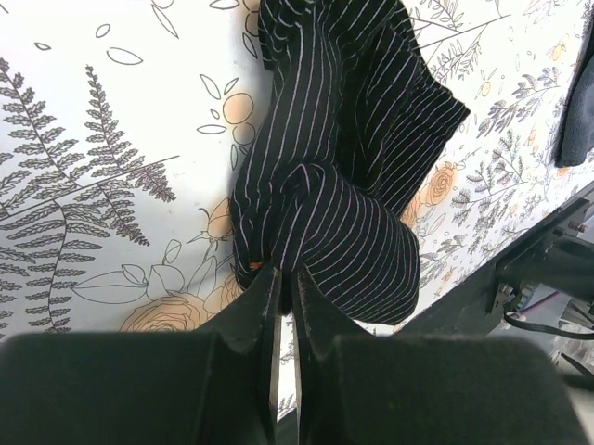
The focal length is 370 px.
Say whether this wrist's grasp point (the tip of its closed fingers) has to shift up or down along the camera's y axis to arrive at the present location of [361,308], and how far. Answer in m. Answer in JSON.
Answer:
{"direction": "down", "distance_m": 0.020}

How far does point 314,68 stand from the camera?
127 millimetres

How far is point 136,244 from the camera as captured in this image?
131 mm

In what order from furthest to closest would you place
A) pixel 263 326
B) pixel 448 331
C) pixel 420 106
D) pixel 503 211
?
pixel 448 331 > pixel 503 211 > pixel 420 106 > pixel 263 326

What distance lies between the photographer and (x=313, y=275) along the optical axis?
0.476ft

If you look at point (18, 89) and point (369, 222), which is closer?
point (18, 89)

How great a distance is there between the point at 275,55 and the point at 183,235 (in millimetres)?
74

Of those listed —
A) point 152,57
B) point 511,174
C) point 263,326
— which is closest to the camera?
point 263,326

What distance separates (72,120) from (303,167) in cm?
7.4

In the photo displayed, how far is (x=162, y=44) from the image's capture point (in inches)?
4.37

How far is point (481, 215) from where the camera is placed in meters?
0.292

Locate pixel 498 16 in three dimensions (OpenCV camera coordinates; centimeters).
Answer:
(11.8, -11.9, 20.3)

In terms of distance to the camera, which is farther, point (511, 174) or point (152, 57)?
point (511, 174)

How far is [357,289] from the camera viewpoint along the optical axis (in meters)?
0.158

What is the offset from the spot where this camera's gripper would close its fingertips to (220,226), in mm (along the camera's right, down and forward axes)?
(-27, -18, 0)

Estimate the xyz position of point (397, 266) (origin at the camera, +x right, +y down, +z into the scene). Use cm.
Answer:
(4.8, 1.8, 16.3)

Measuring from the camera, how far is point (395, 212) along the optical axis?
0.184 metres

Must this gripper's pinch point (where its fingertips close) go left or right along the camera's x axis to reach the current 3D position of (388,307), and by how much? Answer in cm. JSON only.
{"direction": "right", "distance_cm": 4.8}

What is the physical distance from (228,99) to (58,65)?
0.052m

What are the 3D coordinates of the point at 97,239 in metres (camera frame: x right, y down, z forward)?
(-0.065, 0.005, 0.123)

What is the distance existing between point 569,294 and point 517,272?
2.69 inches

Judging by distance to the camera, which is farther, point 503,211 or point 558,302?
point 558,302

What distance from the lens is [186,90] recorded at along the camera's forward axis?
0.121m

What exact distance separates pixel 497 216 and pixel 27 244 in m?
0.330

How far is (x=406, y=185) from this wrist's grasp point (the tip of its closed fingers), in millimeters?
76

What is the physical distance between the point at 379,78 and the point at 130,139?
9.3cm

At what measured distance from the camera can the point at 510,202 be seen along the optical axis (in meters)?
0.318
